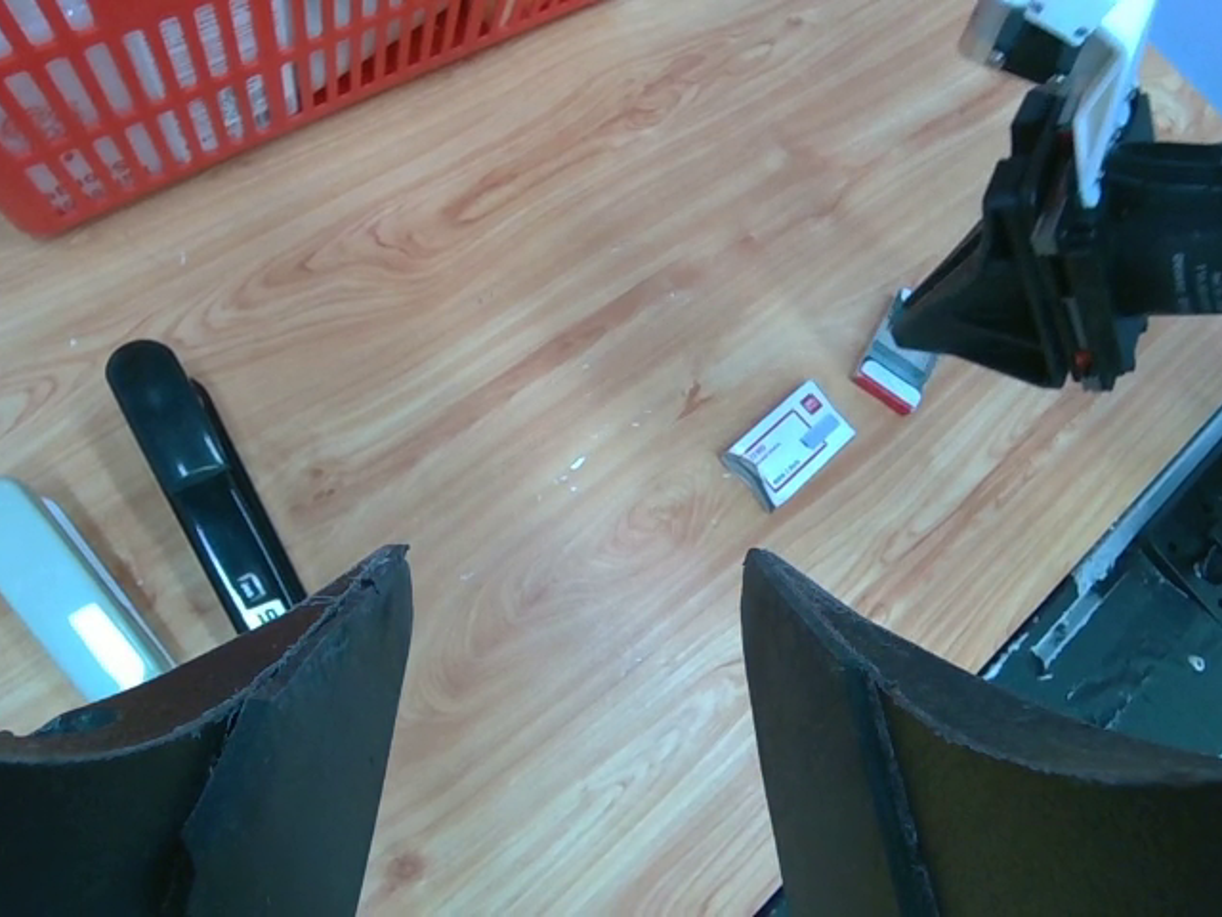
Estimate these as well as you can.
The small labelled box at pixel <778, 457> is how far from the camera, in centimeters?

42.8cm

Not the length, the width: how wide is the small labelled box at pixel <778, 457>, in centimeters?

3.9cm

